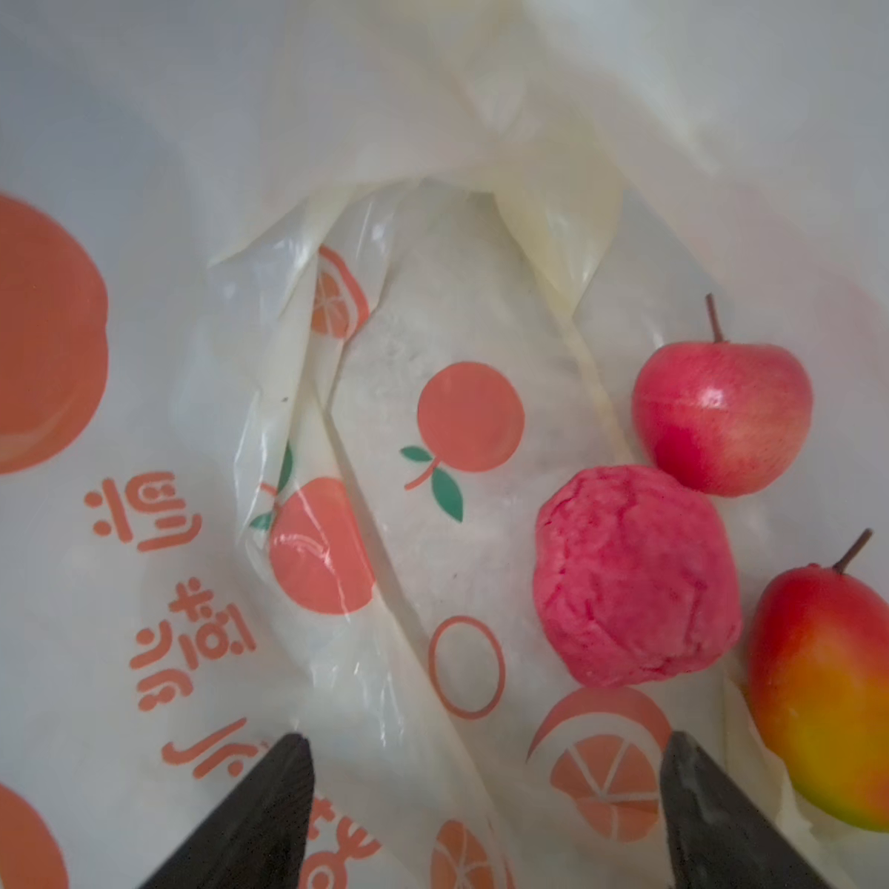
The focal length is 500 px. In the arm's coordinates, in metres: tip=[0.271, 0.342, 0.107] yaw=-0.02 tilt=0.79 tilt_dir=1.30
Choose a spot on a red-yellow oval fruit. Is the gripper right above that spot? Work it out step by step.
Red-yellow oval fruit: at (833, 692)
Spot straight below the gripper: (420, 692)
Gap right in the picture ≈ 0.147 m
Gap up in the picture ≈ 0.001 m
Picture right, in the arm's axes = (cos(yaw), sin(yaw)) = (cos(-0.02), sin(-0.02)) = (1.000, -0.020)
Picture up, in the arm's axes = (-sin(yaw), cos(yaw)) = (0.020, 1.000)
Move = gap right × picture right + gap up × picture up = 0.147 × (1.000, -0.020) + 0.001 × (0.020, 1.000) = (0.147, -0.002) m
Target = tip + move = (0.271, 0.342) + (0.147, -0.002) = (0.418, 0.340) m
Length of the move = √(0.147² + (-0.002)²) = 0.147 m
Lined up (within 0.02 m)? 0.147 ≥ 0.02, so no
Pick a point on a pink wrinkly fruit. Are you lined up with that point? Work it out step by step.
Pink wrinkly fruit: at (634, 577)
Spot straight below the gripper: (420, 692)
Gap right in the picture ≈ 0.053 m
Gap up in the picture ≈ 0.034 m
Picture right, in the arm's axes = (cos(yaw), sin(yaw)) = (cos(-0.02), sin(-0.02)) = (1.000, -0.020)
Picture up, in the arm's axes = (-sin(yaw), cos(yaw)) = (0.020, 1.000)
Move = gap right × picture right + gap up × picture up = 0.053 × (1.000, -0.020) + 0.034 × (0.020, 1.000) = (0.054, 0.033) m
Target = tip + move = (0.271, 0.342) + (0.054, 0.033) = (0.325, 0.375) m
Length of the move = √(0.054² + 0.033²) = 0.063 m
Lined up (within 0.02 m)? 0.063 ≥ 0.02, so no
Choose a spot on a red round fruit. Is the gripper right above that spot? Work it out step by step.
Red round fruit: at (723, 418)
Spot straight below the gripper: (420, 692)
Gap right in the picture ≈ 0.108 m
Gap up in the picture ≈ 0.094 m
Picture right, in the arm's axes = (cos(yaw), sin(yaw)) = (cos(-0.02), sin(-0.02)) = (1.000, -0.020)
Picture up, in the arm's axes = (-sin(yaw), cos(yaw)) = (0.020, 1.000)
Move = gap right × picture right + gap up × picture up = 0.108 × (1.000, -0.020) + 0.094 × (0.020, 1.000) = (0.110, 0.092) m
Target = tip + move = (0.271, 0.342) + (0.110, 0.092) = (0.381, 0.434) m
Length of the move = √(0.110² + 0.092²) = 0.143 m
Lined up (within 0.02 m)? 0.143 ≥ 0.02, so no
